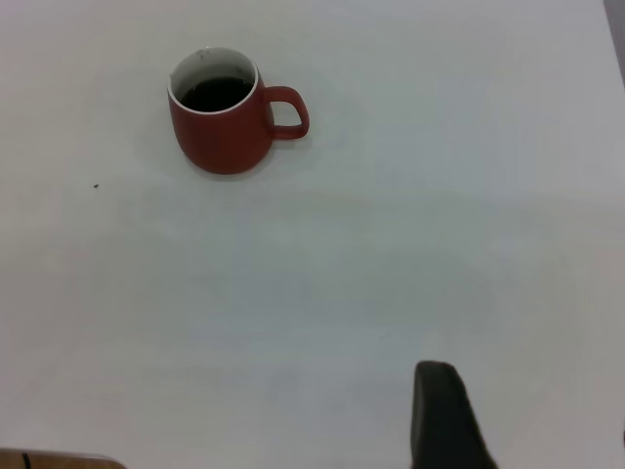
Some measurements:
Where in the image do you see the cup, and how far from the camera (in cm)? column 222, row 122, 51.4 centimetres
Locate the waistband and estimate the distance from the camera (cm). I can't tell, because I don't see any waistband.
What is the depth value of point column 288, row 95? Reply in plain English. Estimated at 56.0 centimetres.
